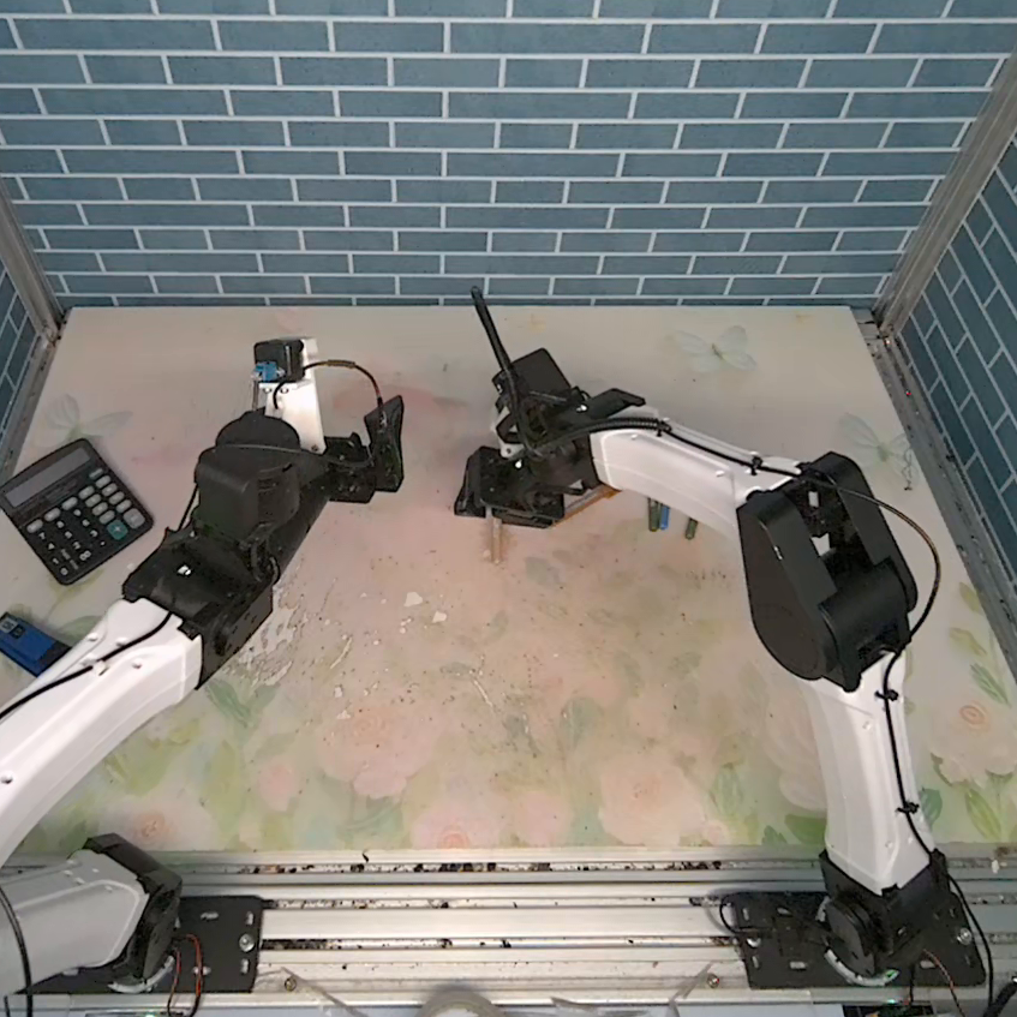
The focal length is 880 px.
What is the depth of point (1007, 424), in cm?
103.1
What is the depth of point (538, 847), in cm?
80.7
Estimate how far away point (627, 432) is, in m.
0.717
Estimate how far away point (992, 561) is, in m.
1.054
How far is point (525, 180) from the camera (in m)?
1.104
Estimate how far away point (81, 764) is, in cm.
49.6
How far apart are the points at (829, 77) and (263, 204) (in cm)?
68.8
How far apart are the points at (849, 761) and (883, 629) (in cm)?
10.4
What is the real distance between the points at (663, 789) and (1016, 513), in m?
0.544
